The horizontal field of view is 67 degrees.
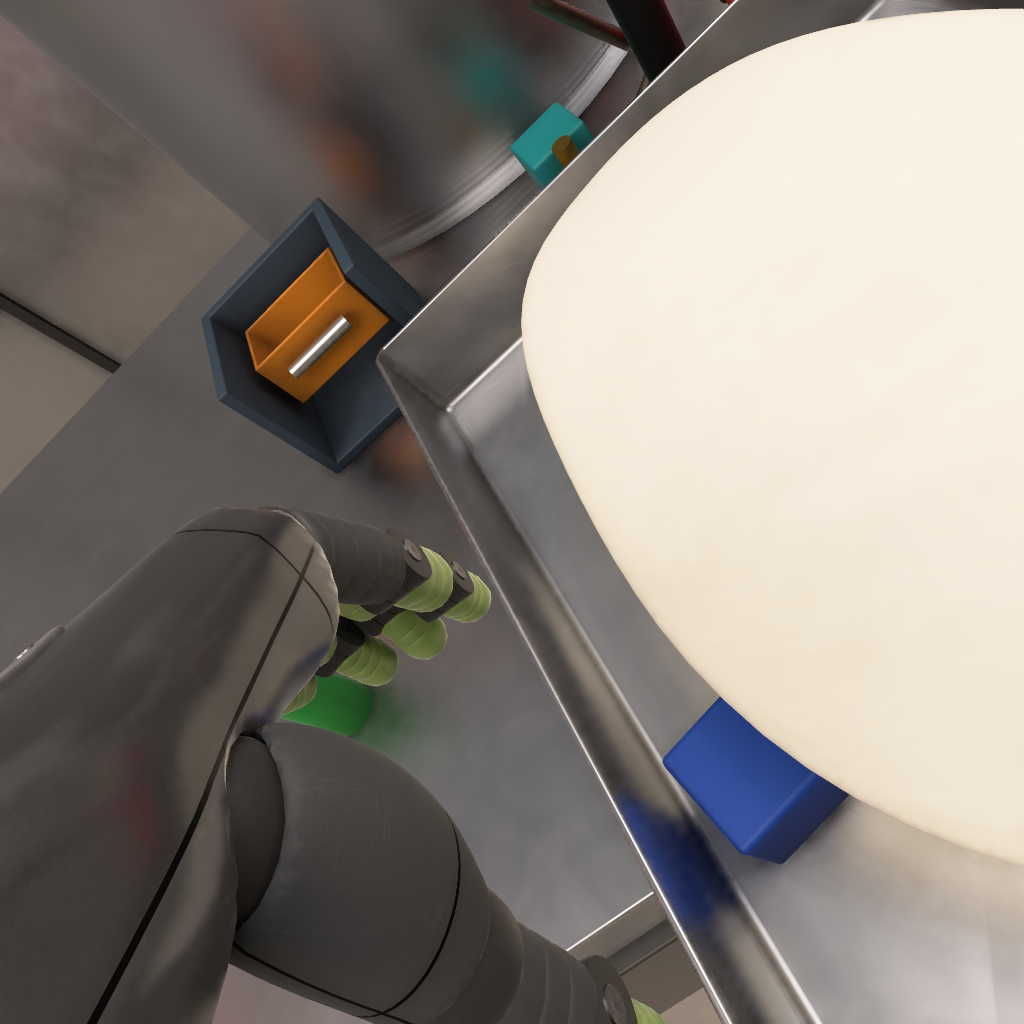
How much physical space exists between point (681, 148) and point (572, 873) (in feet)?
1.208

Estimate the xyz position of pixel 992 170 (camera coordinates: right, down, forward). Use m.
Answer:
(0.173, -0.123, 0.277)

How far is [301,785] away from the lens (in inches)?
3.62

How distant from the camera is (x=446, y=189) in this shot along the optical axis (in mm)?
661

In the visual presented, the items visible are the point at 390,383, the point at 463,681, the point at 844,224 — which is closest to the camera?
the point at 844,224

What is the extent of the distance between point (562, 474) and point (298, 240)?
0.987ft

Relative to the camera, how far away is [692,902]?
29.3 cm

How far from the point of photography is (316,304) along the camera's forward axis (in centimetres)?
63.7

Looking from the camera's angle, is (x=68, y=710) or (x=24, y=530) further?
(x=24, y=530)

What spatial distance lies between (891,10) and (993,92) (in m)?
0.265

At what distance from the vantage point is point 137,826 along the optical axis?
7.4 centimetres

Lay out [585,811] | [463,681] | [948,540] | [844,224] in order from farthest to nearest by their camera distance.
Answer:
[463,681]
[585,811]
[844,224]
[948,540]

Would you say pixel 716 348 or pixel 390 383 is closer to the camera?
pixel 716 348

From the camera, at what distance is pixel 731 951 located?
289 mm

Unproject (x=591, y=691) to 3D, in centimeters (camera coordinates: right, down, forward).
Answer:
(3.9, 8.8, 38.0)

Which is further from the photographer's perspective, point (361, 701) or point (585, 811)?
point (361, 701)

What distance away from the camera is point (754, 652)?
26.6 centimetres

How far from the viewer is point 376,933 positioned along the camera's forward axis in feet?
0.310

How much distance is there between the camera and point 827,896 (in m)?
0.315

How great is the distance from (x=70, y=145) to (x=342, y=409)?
1.117 metres

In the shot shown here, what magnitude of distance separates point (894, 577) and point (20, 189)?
1.641m

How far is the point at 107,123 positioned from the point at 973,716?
1619 millimetres

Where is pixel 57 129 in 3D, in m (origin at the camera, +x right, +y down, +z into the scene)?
(-0.797, -0.671, 1.352)
